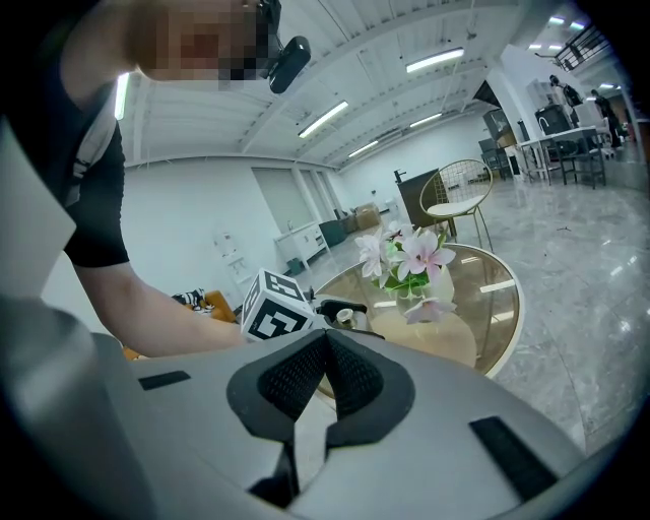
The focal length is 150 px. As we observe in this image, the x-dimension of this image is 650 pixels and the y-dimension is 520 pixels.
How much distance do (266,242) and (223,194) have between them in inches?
48.36

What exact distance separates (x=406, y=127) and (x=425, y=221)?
5097mm

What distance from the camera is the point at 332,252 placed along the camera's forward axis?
344.5cm

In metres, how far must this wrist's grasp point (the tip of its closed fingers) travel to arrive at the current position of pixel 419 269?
0.16

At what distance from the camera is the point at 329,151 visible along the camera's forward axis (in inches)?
191.41

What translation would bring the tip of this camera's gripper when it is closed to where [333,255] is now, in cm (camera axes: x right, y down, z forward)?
(17.2, -5.7, 305.6)

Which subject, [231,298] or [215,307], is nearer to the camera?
[215,307]

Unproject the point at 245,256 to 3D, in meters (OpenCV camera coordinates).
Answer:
(-1.425, 0.015, 2.551)

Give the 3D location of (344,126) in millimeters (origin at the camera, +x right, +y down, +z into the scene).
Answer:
(481, -3251, 3194)

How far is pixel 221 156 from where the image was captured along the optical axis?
247.1 cm

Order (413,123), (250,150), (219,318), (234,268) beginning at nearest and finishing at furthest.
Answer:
1. (219,318)
2. (234,268)
3. (250,150)
4. (413,123)

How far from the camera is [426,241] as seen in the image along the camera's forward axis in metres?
0.20

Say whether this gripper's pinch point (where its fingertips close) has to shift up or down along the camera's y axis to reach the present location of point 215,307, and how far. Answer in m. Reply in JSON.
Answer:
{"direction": "down", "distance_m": 0.606}

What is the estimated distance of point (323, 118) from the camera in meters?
2.42

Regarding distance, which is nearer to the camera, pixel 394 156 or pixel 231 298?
pixel 231 298

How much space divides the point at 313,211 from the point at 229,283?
3.21 m

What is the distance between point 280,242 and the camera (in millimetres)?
3096

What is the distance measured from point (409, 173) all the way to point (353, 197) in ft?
7.37

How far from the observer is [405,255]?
0.23 meters

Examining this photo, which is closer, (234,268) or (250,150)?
(234,268)

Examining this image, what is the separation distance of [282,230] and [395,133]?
514.7 centimetres

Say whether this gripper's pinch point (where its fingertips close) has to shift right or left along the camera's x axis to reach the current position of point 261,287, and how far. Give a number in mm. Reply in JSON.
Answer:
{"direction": "left", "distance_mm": 61}

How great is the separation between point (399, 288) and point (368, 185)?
601.5 cm

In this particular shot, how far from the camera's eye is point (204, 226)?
81.16 inches

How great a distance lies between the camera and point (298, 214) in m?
4.13

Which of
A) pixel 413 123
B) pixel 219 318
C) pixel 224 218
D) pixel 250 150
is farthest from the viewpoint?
pixel 413 123

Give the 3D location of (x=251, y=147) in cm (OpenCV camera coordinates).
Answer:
(-166.2, -241.6, 284.0)
